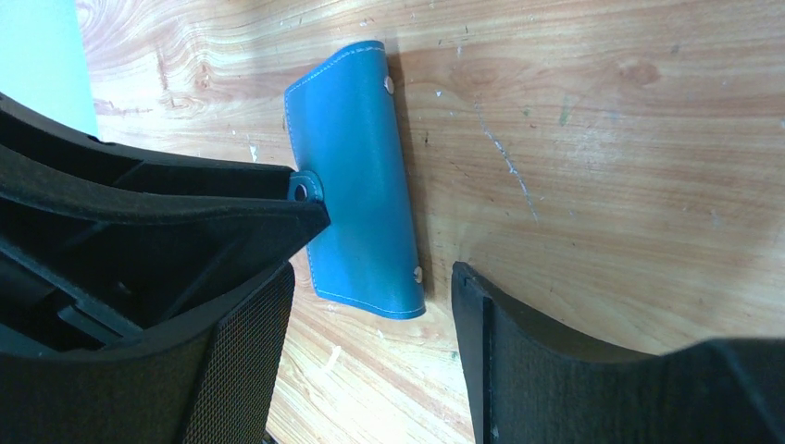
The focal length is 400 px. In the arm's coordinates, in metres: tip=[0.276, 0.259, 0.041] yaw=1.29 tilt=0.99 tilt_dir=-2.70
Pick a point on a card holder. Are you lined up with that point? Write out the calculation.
Card holder: at (356, 157)
Where the gripper would land if lowered vertically: (390, 266)
Offset right in the picture ~ -0.014 m
Offset up in the picture ~ 0.042 m
Picture right, in the arm's axes = (cos(yaw), sin(yaw)) = (cos(1.29), sin(1.29)) = (0.277, 0.961)
Picture up, in the arm's axes = (-sin(yaw), cos(yaw)) = (-0.961, 0.277)
Move = offset right * picture right + offset up * picture up = -0.014 * (0.277, 0.961) + 0.042 * (-0.961, 0.277) = (-0.044, -0.002) m
Goal = tip + move = (0.276, 0.259) + (-0.044, -0.002) = (0.232, 0.257) m
Length of the move = sqrt((-0.044)**2 + (-0.002)**2) = 0.044 m
Lined up (within 0.02 m)? 0.044 >= 0.02, so no
